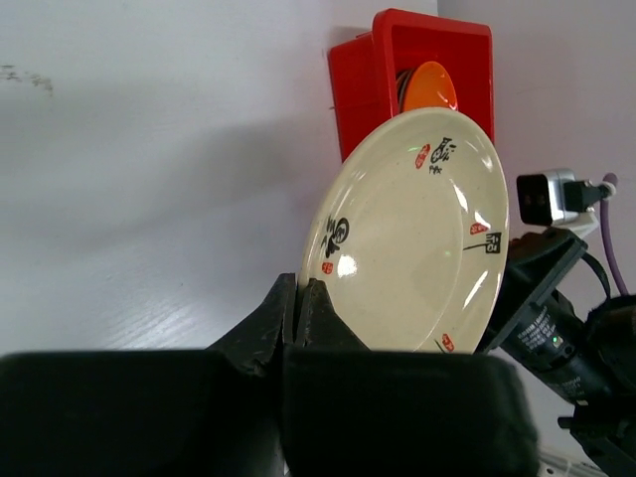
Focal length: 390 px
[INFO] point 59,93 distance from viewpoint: 219 mm
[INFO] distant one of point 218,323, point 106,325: point 218,323
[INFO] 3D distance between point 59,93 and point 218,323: 190 mm
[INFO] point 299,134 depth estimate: 370 mm
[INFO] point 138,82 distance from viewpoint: 253 mm
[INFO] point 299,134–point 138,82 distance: 154 mm
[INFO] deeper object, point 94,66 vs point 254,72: point 254,72
